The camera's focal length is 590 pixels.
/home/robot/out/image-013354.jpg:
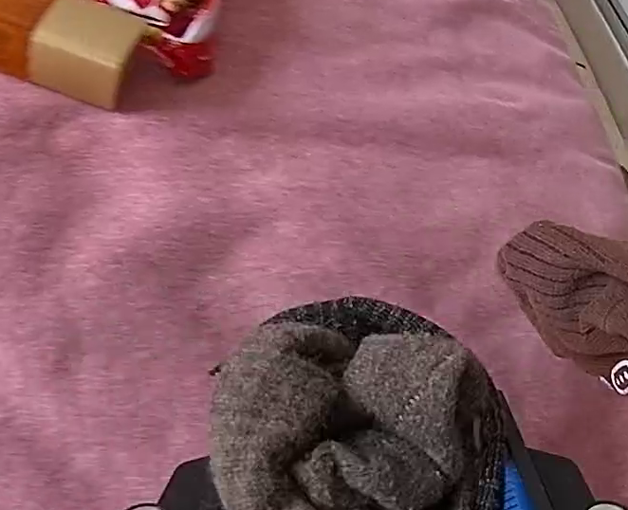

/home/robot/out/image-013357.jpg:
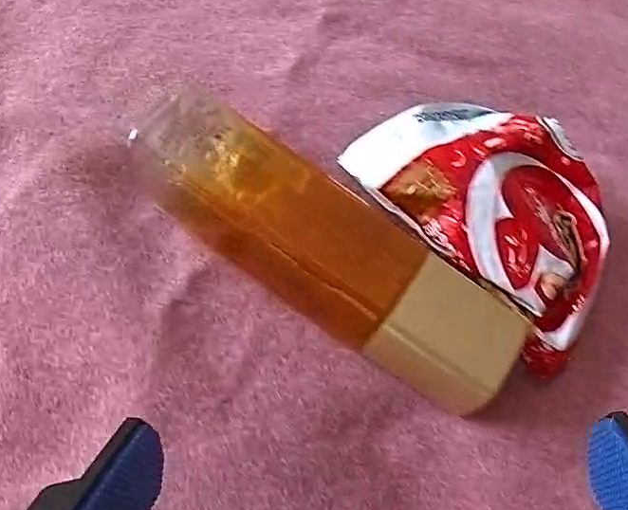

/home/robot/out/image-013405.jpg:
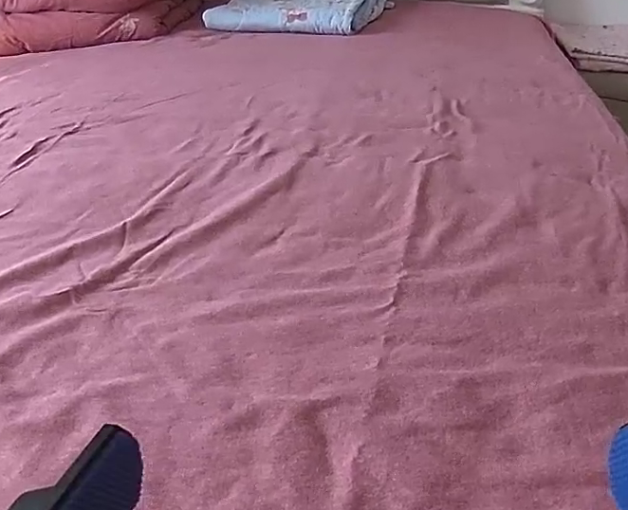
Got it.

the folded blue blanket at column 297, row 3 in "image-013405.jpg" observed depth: 159 cm
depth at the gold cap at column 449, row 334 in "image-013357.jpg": 15 cm
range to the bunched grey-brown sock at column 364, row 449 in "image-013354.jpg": 8 cm
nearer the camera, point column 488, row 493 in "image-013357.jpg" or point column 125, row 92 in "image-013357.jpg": point column 488, row 493 in "image-013357.jpg"
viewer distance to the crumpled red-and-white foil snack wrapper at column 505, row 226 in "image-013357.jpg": 16 cm
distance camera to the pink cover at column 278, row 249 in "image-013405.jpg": 61 cm
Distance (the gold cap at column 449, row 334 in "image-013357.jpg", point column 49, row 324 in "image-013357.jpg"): 11 cm
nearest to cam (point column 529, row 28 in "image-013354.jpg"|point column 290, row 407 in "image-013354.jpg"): point column 290, row 407 in "image-013354.jpg"
